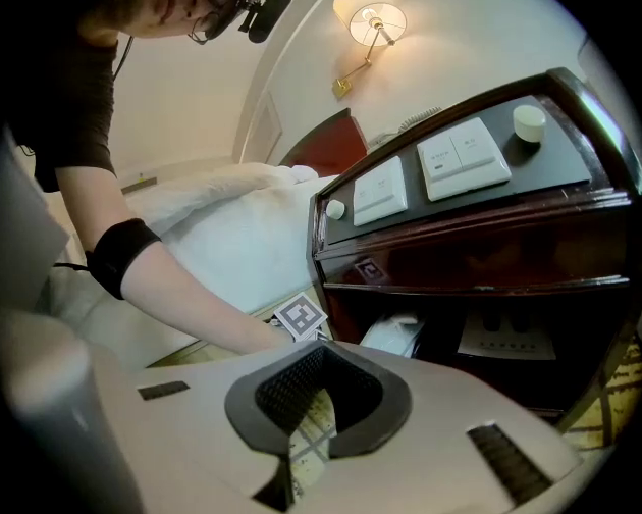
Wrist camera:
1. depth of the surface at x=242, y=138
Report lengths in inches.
78.0
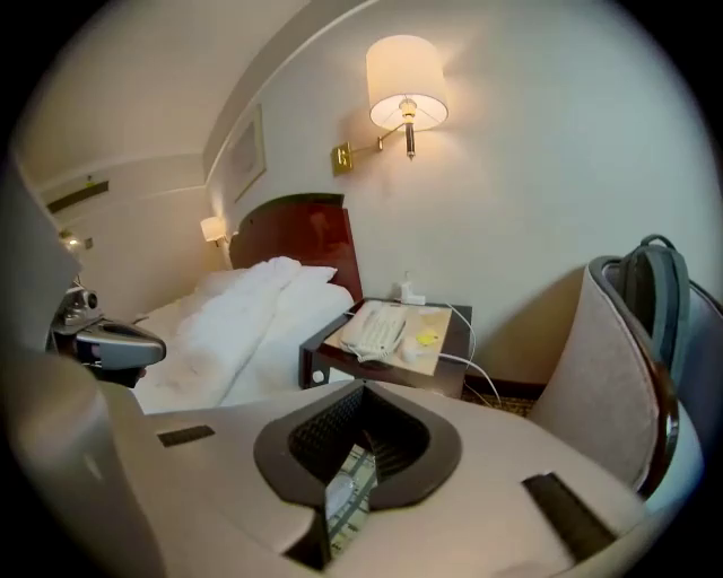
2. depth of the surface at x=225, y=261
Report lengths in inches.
83.7
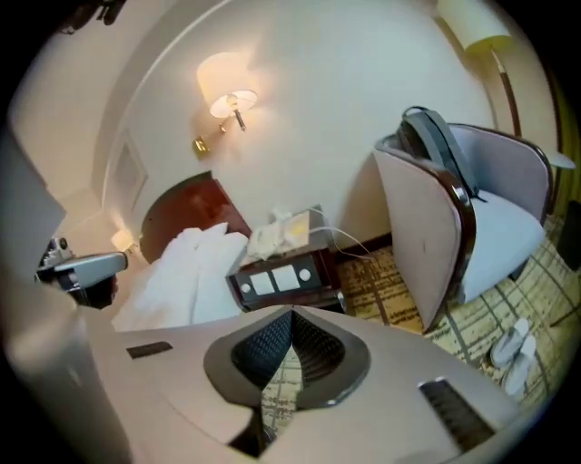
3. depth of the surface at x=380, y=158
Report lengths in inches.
18.8
